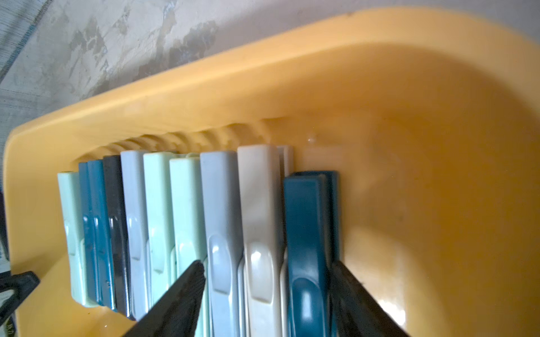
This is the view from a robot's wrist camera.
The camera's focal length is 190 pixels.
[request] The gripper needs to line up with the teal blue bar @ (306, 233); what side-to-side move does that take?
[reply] From here, 18 mm to the right.
